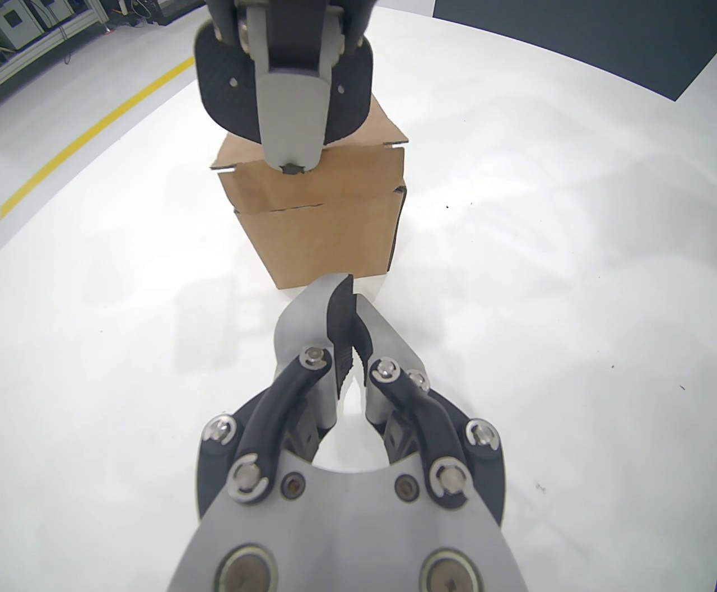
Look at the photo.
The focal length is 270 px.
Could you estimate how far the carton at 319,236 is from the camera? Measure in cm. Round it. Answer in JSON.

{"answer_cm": 15}

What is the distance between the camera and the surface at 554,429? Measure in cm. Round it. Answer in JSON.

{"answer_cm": 15}

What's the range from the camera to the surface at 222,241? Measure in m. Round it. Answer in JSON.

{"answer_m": 0.21}

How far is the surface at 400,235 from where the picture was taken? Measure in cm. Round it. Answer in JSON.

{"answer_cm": 21}

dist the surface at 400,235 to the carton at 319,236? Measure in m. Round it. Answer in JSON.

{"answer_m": 0.08}

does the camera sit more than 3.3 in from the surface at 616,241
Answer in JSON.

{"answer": true}

